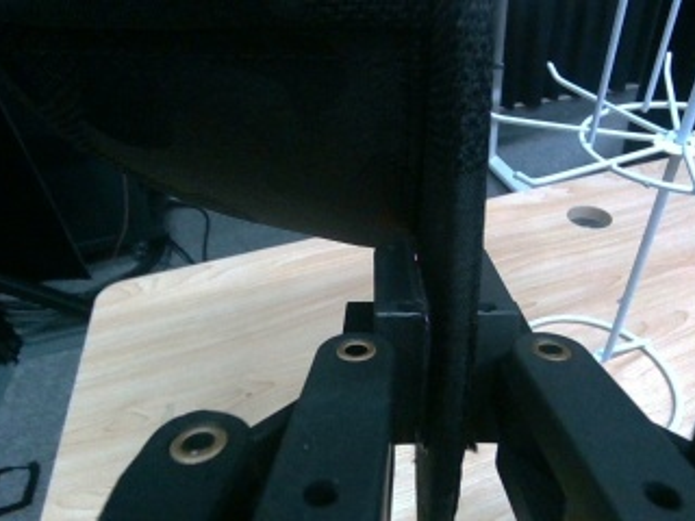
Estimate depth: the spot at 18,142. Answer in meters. Approximately 1.076 m.
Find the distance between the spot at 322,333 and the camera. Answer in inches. Approximately 16.9 in.
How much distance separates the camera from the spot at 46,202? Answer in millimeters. Approximately 1157 mm.
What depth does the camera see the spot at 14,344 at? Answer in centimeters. Approximately 129.8 cm.
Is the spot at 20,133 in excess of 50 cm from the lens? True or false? True.
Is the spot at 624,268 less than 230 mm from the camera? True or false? False.
